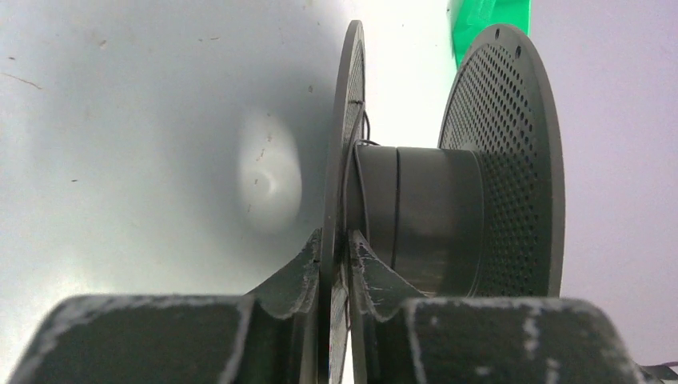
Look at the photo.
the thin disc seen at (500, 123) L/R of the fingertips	Right.
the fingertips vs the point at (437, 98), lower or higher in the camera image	Lower.
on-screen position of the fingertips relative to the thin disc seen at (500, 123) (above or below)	Below.
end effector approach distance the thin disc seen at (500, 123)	4.0 centimeters.
